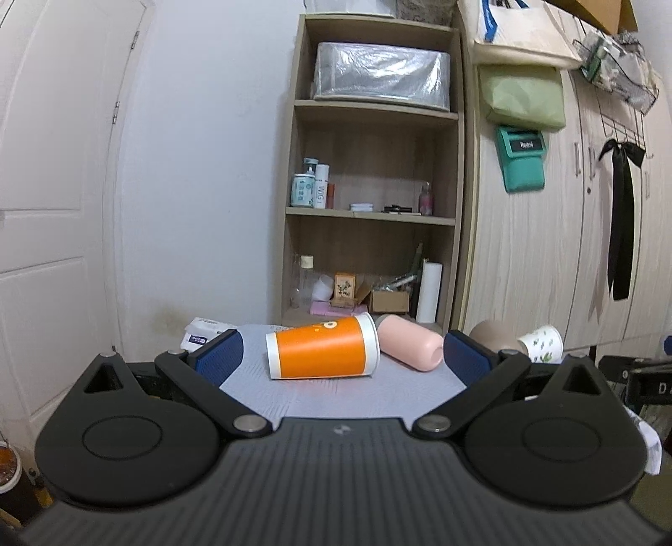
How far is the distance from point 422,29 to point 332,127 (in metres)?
0.45

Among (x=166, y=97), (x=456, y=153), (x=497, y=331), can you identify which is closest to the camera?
(x=497, y=331)

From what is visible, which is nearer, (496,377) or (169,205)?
(496,377)

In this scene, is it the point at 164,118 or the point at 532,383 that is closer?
the point at 532,383

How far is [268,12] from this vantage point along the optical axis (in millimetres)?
1043

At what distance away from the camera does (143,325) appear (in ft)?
4.05

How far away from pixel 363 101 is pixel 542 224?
591mm

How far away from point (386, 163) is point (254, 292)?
2.299 ft

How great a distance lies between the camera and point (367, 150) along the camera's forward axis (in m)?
1.05

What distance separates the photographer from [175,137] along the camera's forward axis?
112.4 centimetres

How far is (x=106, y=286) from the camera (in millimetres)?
1103

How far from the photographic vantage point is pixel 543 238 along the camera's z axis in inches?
28.96

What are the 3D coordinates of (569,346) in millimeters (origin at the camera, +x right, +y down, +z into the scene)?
(734, 275, 779)

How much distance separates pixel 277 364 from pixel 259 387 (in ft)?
0.12

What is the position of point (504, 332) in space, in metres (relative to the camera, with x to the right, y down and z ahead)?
(0.238, 0.104, 0.402)

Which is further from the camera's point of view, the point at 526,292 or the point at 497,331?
the point at 526,292

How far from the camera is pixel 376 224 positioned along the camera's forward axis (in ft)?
3.52

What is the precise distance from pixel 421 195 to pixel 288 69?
738 mm

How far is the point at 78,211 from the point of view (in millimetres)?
885

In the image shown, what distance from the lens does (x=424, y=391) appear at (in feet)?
1.21

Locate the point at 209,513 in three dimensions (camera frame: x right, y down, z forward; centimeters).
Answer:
(-2.0, 3.9, 3.4)

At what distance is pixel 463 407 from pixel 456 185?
2.703 ft

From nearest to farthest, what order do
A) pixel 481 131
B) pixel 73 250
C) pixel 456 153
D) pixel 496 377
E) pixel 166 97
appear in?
1. pixel 496 377
2. pixel 481 131
3. pixel 456 153
4. pixel 73 250
5. pixel 166 97
